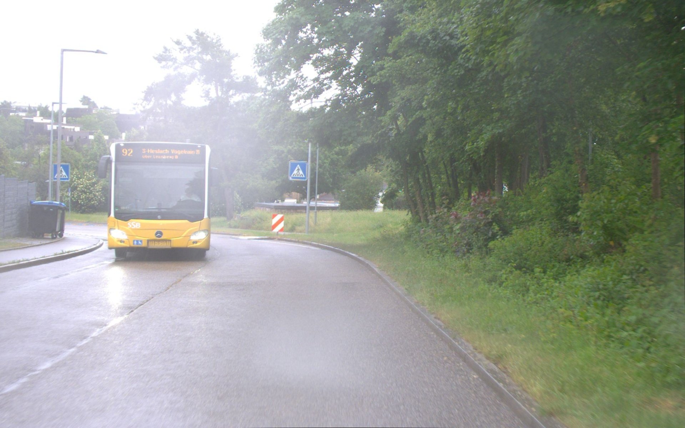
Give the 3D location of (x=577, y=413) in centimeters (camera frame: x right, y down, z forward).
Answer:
(151, 129, 780)

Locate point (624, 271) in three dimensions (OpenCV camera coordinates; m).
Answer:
(3.65, 0.79, 15.71)

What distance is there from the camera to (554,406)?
323 inches

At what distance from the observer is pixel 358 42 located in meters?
35.8

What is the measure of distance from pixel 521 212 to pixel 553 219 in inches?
217

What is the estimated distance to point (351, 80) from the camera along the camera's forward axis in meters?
41.4

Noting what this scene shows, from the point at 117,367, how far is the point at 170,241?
20164 mm

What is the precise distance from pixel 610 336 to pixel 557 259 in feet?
25.2

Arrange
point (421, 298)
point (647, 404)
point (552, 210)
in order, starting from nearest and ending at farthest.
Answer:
point (647, 404)
point (421, 298)
point (552, 210)

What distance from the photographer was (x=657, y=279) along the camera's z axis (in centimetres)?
1395

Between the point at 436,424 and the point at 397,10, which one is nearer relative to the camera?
the point at 436,424

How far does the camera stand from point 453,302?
15835 mm

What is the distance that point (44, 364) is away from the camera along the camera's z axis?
10.9 metres

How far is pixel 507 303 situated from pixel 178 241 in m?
16.9

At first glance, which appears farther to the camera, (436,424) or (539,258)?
(539,258)

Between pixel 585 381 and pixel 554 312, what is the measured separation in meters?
4.61

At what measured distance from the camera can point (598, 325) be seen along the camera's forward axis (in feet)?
37.0

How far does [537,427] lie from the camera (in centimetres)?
799

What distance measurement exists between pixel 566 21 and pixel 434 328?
4.24 m

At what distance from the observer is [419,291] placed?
60.0ft

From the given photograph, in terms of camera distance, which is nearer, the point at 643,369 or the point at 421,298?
the point at 643,369

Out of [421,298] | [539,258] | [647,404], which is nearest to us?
[647,404]

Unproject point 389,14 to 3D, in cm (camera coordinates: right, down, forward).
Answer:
(138, -539, 3399)
